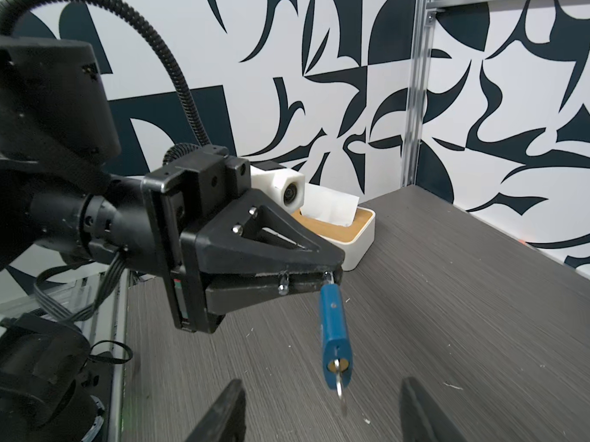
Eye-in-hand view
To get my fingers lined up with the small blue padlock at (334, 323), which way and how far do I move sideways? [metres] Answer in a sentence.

It's 0.006 m right.

